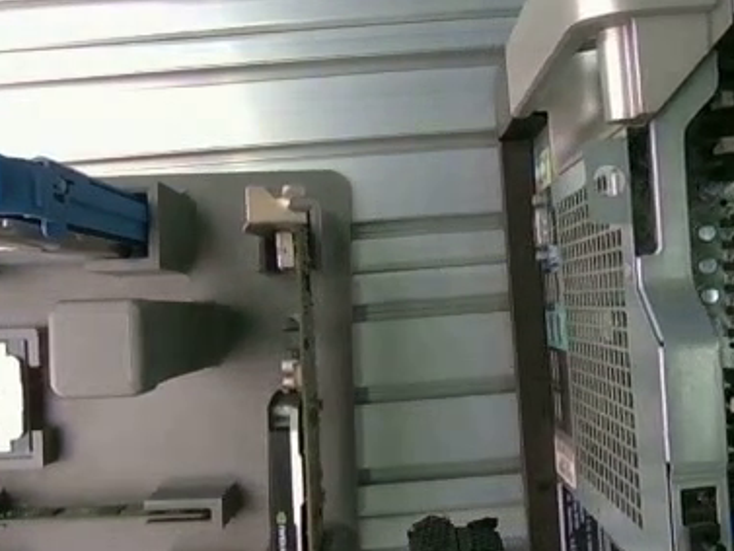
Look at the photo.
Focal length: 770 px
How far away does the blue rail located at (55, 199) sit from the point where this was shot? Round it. 24 cm
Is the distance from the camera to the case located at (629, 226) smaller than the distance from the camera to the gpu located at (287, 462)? Yep
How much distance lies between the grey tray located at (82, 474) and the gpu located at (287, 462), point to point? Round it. 13 cm
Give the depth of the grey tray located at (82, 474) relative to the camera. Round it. 37 cm
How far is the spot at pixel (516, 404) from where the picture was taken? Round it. 35 cm
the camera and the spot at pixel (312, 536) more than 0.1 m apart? Yep
